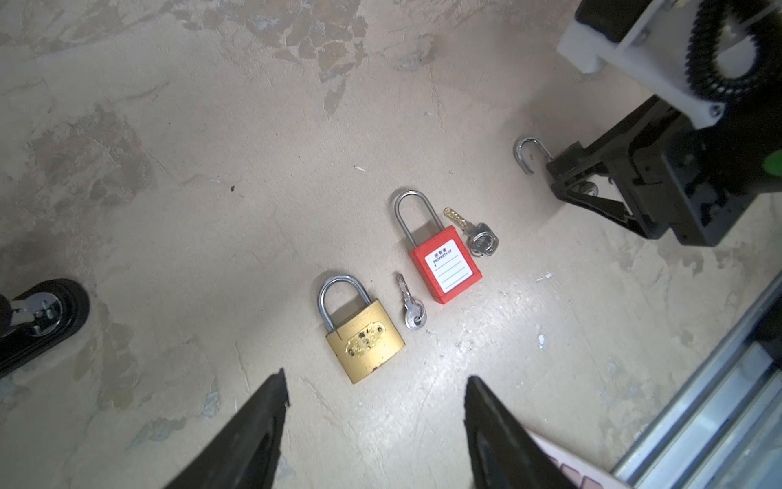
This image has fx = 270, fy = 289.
| the red padlock located at column 449, row 267 ahead of fingertips along the gripper's axis | 4.6 inches |
| fingertip-to-red padlock located at column 449, row 267 lateral offset | Right: 2.3 inches |
| distance from fingertips to the brass padlock located at column 365, row 343 | 4.4 inches |
